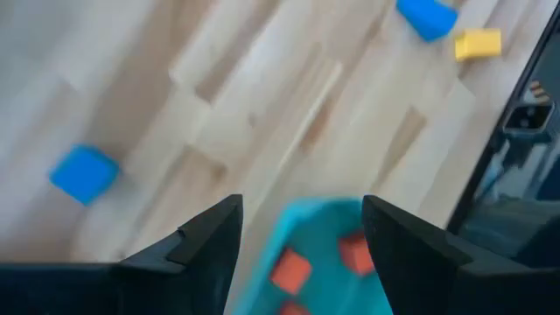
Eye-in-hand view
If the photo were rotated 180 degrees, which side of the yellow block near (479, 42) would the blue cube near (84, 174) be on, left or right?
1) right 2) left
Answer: 1) right
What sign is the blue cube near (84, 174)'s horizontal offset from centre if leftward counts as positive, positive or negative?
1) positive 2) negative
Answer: 1) positive
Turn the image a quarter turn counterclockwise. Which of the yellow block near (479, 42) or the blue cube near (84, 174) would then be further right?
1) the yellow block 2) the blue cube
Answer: 2) the blue cube
